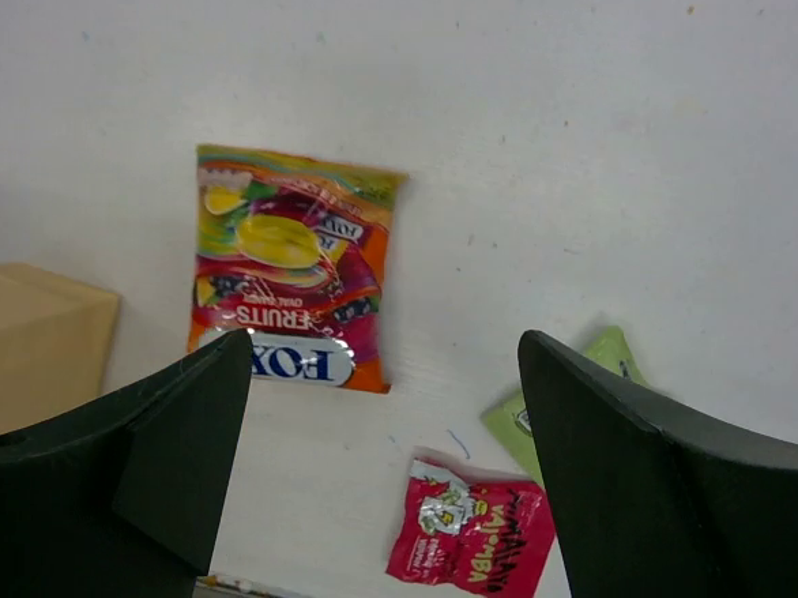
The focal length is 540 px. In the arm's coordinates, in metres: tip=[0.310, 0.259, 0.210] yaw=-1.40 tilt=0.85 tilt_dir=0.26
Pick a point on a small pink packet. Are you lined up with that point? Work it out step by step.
Small pink packet: at (480, 537)
Where the gripper would land, going straight down: (421, 297)
Gap right in the picture ≈ 0.038 m
Gap up in the picture ≈ -0.154 m
Picture right, in the arm's axes = (cos(yaw), sin(yaw)) = (cos(-1.40), sin(-1.40)) = (0.170, -0.985)
Picture up, in the arm's axes = (-sin(yaw), cos(yaw)) = (0.985, 0.170)
Move = gap right · picture right + gap up · picture up = 0.038 · (0.170, -0.985) + (-0.154) · (0.985, 0.170) = (-0.145, -0.064) m
Target = tip + move = (0.310, 0.259) + (-0.145, -0.064) = (0.165, 0.195) m
Length of the move = √((-0.145)² + (-0.064)²) = 0.158 m
Lined up (within 0.02 m)? 0.158 ≥ 0.02, so no
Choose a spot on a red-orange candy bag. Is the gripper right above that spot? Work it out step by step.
Red-orange candy bag: at (294, 229)
Where the gripper would land, going straight down: (421, 297)
Gap right in the picture ≈ -0.073 m
Gap up in the picture ≈ 0.043 m
Picture right, in the arm's axes = (cos(yaw), sin(yaw)) = (cos(-1.40), sin(-1.40)) = (0.170, -0.985)
Picture up, in the arm's axes = (-sin(yaw), cos(yaw)) = (0.985, 0.170)
Move = gap right · picture right + gap up · picture up = -0.073 · (0.170, -0.985) + 0.043 · (0.985, 0.170) = (0.030, 0.079) m
Target = tip + move = (0.310, 0.259) + (0.030, 0.079) = (0.340, 0.338) m
Length of the move = √(0.030² + 0.079²) = 0.085 m
Lined up (within 0.02 m)? 0.085 ≥ 0.02, so no
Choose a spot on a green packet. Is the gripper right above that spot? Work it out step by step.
Green packet: at (507, 421)
Where the gripper would land, going straight down: (421, 297)
Gap right in the picture ≈ 0.054 m
Gap up in the picture ≈ -0.078 m
Picture right, in the arm's axes = (cos(yaw), sin(yaw)) = (cos(-1.40), sin(-1.40)) = (0.170, -0.985)
Picture up, in the arm's axes = (-sin(yaw), cos(yaw)) = (0.985, 0.170)
Move = gap right · picture right + gap up · picture up = 0.054 · (0.170, -0.985) + (-0.078) · (0.985, 0.170) = (-0.068, -0.066) m
Target = tip + move = (0.310, 0.259) + (-0.068, -0.066) = (0.242, 0.193) m
Length of the move = √((-0.068)² + (-0.066)²) = 0.095 m
Lined up (within 0.02 m)? 0.095 ≥ 0.02, so no
